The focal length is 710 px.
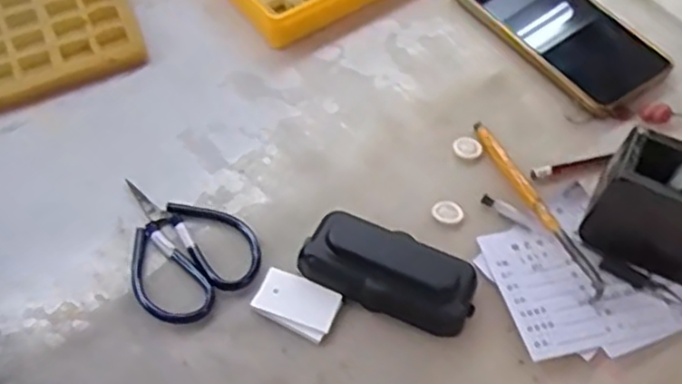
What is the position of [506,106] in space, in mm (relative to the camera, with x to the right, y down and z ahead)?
(120, -61, 535)

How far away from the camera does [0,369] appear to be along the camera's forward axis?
410 millimetres

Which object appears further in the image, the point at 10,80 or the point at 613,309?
the point at 10,80

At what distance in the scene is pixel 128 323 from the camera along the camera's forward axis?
0.432 metres

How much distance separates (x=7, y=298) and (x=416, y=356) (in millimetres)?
261

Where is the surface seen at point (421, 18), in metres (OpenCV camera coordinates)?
(0.063, -0.137, 0.582)

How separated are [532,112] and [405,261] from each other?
173 mm

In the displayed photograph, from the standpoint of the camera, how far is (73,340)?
42.5 cm

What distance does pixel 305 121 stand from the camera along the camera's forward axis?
52.2 centimetres

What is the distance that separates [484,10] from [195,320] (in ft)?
1.112

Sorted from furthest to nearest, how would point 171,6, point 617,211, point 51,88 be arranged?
point 171,6 > point 51,88 > point 617,211

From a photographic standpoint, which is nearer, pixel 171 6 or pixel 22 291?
pixel 22 291

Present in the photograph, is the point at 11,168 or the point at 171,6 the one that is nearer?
the point at 11,168

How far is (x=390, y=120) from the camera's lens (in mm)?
522

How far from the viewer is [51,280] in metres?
0.441

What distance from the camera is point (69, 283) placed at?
44.2cm

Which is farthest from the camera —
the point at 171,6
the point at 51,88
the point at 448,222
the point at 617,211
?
the point at 171,6

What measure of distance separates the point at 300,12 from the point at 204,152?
0.135 m

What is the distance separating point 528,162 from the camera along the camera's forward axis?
0.511m

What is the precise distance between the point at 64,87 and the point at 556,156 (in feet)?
1.195

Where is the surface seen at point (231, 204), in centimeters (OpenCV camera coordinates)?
(-7.5, 0.9, 48.3)

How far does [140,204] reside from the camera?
47.5 centimetres

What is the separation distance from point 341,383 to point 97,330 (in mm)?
157
